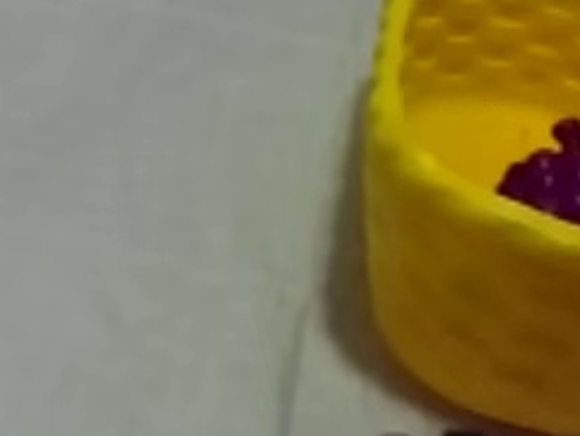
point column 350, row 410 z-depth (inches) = 12.6
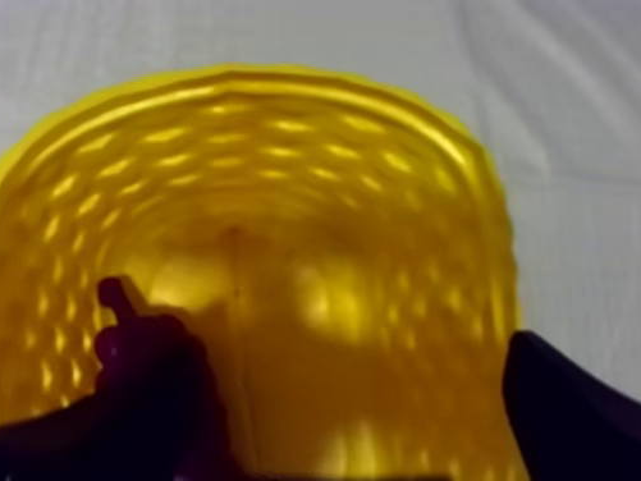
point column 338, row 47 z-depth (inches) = 10.9
